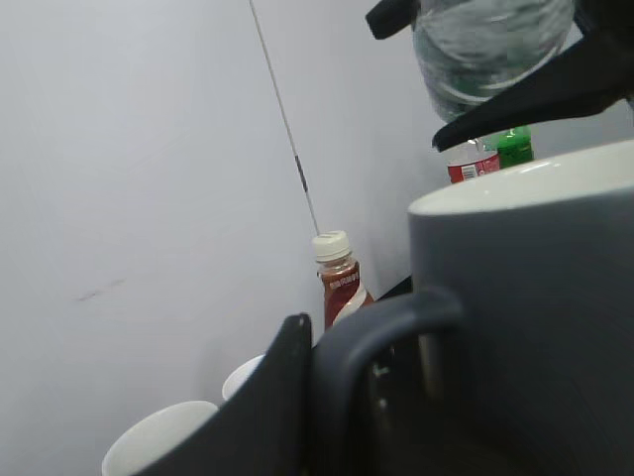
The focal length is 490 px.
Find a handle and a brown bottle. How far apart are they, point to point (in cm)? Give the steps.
Handle: pixel (391, 332), depth ~ 9.1 cm
Brown bottle: pixel (339, 283), depth ~ 41.6 cm
Offset across the image ~ 3.3 cm
Depth offset = 41.6 - 9.1 = 32.5 cm
Total distance = sqrt(offset across the image**2 + depth offset**2) = sqrt(3.3**2 + 32.5**2) = 32.7 cm
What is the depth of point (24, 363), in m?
0.40
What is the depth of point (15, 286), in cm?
39.8
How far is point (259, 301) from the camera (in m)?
0.56
